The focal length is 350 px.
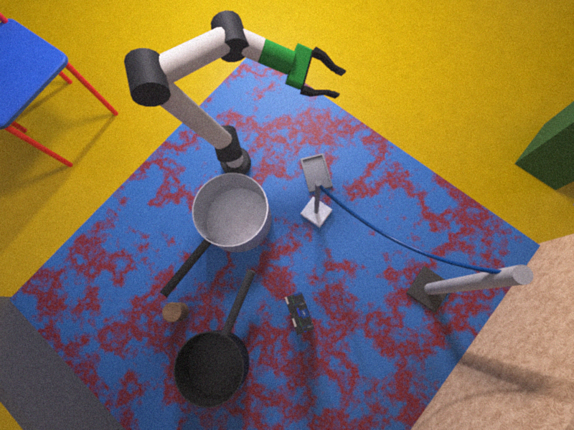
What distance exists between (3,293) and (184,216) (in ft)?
4.63

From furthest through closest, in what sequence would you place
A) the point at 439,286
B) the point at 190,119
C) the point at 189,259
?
the point at 189,259 → the point at 439,286 → the point at 190,119

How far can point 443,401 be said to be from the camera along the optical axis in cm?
81.7

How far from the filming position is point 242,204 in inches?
40.58

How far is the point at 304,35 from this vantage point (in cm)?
206.0

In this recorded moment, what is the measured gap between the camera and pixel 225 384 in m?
0.91

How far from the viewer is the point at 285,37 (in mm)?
2065

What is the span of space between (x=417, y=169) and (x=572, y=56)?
5.378ft

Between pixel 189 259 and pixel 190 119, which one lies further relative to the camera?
pixel 189 259

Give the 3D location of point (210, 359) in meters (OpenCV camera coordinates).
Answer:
(-0.202, 0.382, 0.926)

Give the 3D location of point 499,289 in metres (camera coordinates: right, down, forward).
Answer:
(0.561, 0.198, 0.929)

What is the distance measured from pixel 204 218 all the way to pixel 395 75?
1494 mm

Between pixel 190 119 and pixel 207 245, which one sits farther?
pixel 207 245

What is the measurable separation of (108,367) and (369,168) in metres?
0.91

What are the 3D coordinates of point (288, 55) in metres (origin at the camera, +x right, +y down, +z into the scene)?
(0.002, -0.346, 0.761)

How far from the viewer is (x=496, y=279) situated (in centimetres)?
56.9

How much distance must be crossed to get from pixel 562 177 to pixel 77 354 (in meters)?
2.05

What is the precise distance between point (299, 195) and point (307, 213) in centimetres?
6.7

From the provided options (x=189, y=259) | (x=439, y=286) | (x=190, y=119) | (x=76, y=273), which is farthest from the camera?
(x=76, y=273)

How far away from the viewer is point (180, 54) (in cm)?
65.1

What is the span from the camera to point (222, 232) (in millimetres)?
1013

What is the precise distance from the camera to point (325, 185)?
1031 millimetres

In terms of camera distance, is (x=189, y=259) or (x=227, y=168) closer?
(x=189, y=259)
